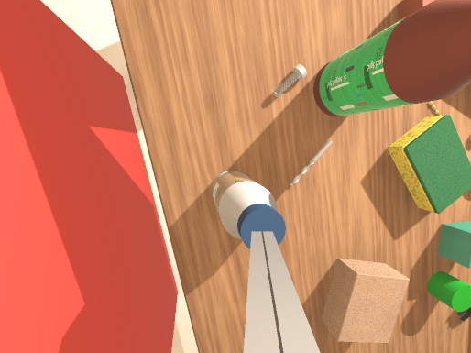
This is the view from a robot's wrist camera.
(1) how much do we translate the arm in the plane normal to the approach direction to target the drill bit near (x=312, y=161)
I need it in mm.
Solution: 73 right, then 15 up
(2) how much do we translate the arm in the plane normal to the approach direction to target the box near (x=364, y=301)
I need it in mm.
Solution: 139 right, then 153 down
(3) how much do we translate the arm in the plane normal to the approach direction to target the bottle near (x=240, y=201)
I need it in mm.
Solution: 12 left, then 6 up
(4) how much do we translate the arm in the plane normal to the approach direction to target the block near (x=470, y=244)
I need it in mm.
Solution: 286 right, then 93 down
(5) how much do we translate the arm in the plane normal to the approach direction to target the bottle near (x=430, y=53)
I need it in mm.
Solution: 106 right, then 102 up
